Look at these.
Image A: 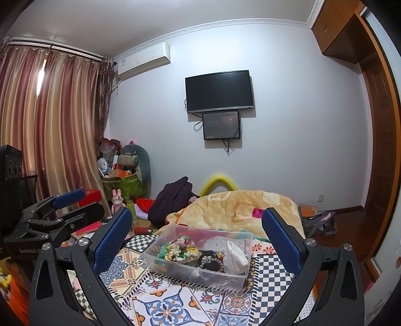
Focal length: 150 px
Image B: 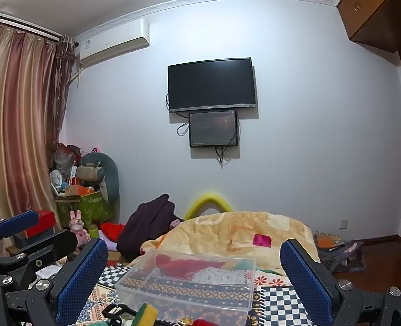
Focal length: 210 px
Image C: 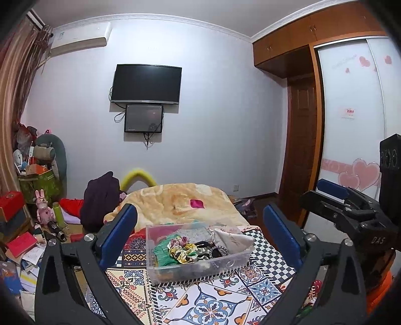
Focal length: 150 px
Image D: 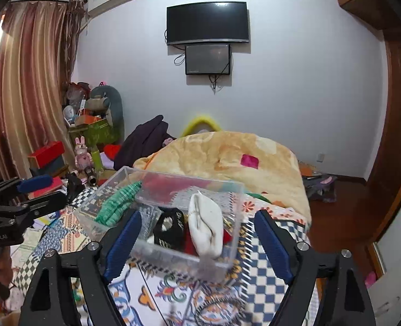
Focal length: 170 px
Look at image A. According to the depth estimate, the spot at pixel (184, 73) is 1.66 m from the camera.
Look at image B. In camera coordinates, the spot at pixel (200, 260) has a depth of 0.44 m.
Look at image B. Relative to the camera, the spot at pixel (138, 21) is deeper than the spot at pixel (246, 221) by 0.71 m.
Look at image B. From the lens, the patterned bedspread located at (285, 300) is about 0.34 m away.
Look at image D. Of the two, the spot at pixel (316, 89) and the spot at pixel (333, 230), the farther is the spot at pixel (316, 89).
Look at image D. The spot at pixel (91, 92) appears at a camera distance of 1.57 m.
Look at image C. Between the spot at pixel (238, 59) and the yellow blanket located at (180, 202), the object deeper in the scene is the spot at pixel (238, 59).
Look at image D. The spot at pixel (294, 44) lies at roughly 1.07 m from the camera.
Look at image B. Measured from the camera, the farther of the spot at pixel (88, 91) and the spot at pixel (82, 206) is the spot at pixel (88, 91).
